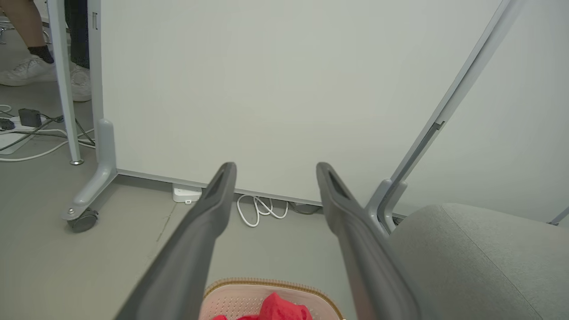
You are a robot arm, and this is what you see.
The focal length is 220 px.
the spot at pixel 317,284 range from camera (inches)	24.7
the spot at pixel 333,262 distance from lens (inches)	28.1
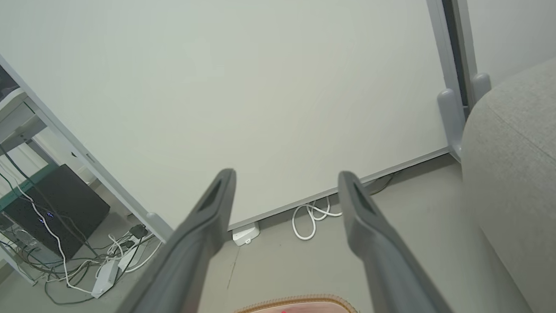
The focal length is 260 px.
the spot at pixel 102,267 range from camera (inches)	49.5
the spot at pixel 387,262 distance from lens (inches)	2.6
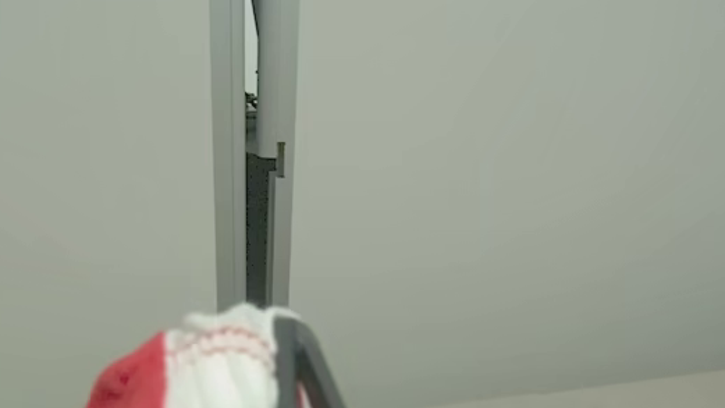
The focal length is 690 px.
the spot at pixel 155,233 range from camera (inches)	24.2
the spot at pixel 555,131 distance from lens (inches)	30.4
